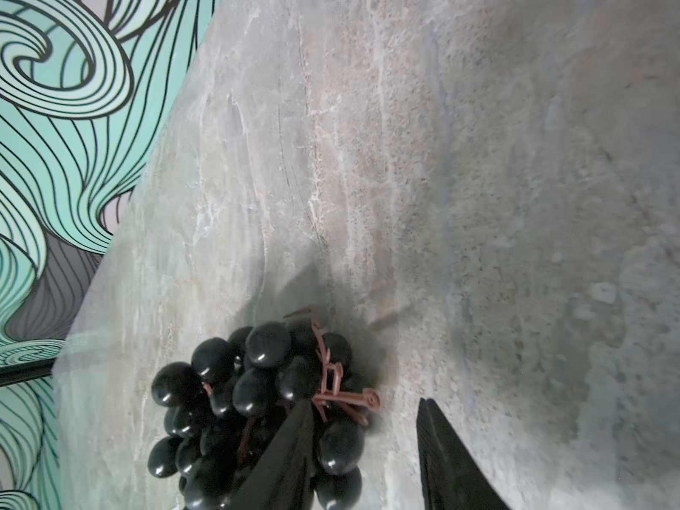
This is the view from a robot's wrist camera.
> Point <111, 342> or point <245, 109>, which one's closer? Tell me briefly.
point <245, 109>
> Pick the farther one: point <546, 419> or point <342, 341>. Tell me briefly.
Point <342, 341> is more distant.
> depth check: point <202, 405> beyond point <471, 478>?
Yes.
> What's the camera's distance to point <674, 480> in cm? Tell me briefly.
Its depth is about 6.9 cm.
